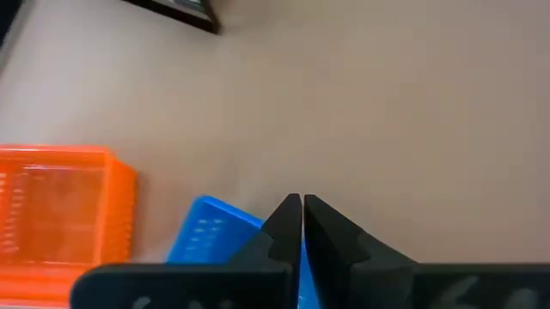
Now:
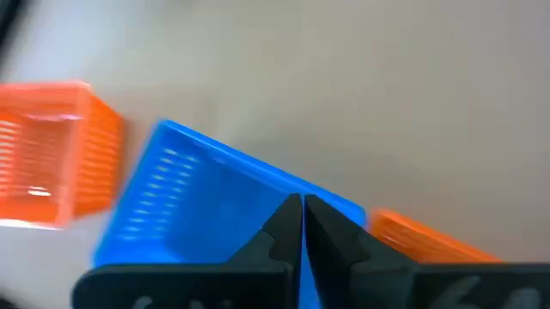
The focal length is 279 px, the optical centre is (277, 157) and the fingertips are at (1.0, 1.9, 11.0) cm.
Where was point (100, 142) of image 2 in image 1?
[122, 201]
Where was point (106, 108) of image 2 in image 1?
[127, 169]
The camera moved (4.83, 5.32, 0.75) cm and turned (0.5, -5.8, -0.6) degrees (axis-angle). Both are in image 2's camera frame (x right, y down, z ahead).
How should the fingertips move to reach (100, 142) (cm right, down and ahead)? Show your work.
Match in image 1: (122, 201)
Lens distortion: small
With the camera's turn undone = (122, 201) rotated by (-0.5, 5.8, 0.6) degrees = (156, 200)
Shift in y = 200 - 142 = 58 px
Pixels from centre = 200 - 157 = 43 px
Depth = (focal length * move down - pixels from centre * move ahead) / shift = (279 * 5.32 - 43 * 0.75) / 58 = (1484.28 - 32.25) / 58 = 1452.03 / 58 = 25.0 cm
Right of the camera = (x - centre x) * depth / focal length = (100 - 277) * 25.0 / 279 = -15.9 cm
Down from the camera = (y - centre y) * depth / focal length = (142 - 157) * 25.0 / 279 = -1.3 cm
Offset = (right, down, depth) - fingertips = (-15.9, -1.3, 25.0) - (1.0, 1.9, 11.0) = (-16.9, -3.2, 14.0) cm
Would closing now pinch that exact spot? no
